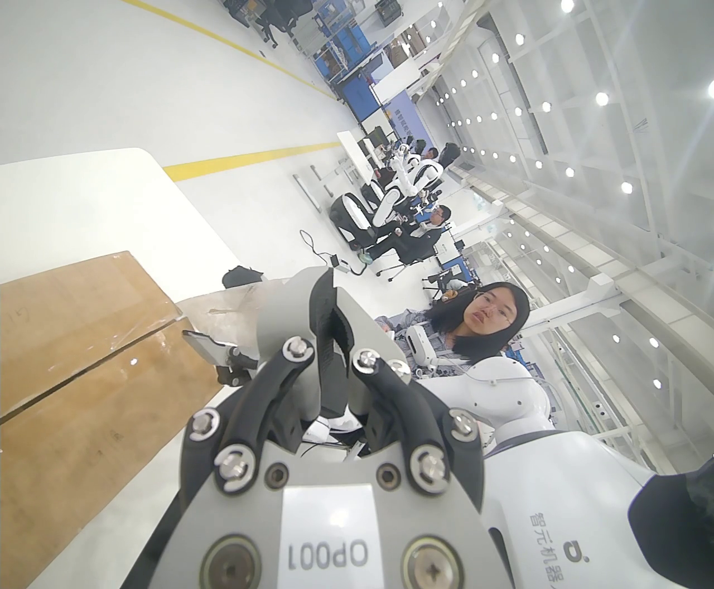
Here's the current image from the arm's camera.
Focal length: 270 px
Say how much deeper the point at (370, 268) sits than the point at (157, 434). (in metres) Answer: 3.3 m
Straight-line distance, the point at (267, 198) to the box near (72, 346) (metres)? Answer: 2.2 m
Depth-wise, the point at (267, 198) or the box near (72, 346): which comes first? Answer: The box near (72, 346)
From the camera, how far is the point at (285, 261) (metres)? Answer: 2.1 m
Which is nearer to the camera, would you say: the point at (472, 71) or the point at (328, 163)? Answer: The point at (328, 163)
Checking: how far is the point at (539, 29) from my camera right now (metres)? Answer: 4.1 m
Between the point at (157, 434) and the point at (472, 71), what's the distance (metres)? Answer: 8.9 m
